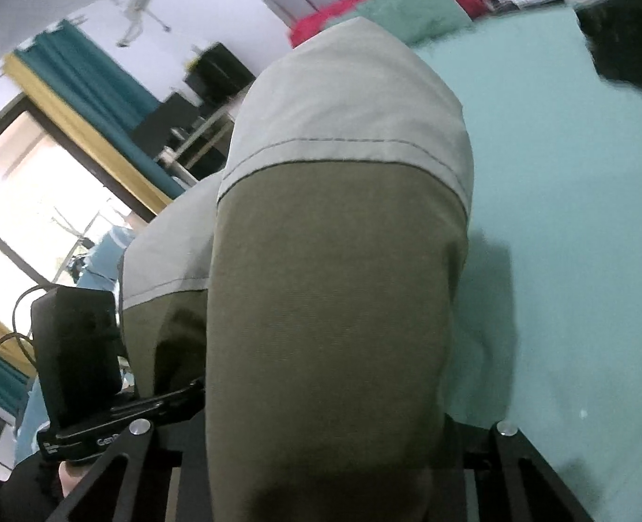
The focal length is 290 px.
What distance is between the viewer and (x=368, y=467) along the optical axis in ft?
0.17

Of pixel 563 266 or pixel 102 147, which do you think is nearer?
pixel 563 266

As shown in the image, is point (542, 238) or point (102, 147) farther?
point (102, 147)

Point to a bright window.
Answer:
(18, 204)

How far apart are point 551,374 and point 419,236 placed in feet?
0.41

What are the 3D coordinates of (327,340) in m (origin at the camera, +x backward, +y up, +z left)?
(-0.061, -0.017, -0.001)

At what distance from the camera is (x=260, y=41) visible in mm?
1524

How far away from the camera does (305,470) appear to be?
0.05 m

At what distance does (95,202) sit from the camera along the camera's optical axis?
2182 mm

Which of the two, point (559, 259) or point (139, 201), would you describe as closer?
point (559, 259)

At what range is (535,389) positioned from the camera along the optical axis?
112mm

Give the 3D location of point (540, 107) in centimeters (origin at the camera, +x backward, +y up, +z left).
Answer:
(-23.7, 19.2, -26.2)

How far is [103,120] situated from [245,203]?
76.42 inches

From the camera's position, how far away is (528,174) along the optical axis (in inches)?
7.95

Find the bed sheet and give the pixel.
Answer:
[581,251]

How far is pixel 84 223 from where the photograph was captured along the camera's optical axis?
2.22 metres

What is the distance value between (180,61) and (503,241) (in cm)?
260.9

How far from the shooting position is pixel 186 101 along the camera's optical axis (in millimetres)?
1672
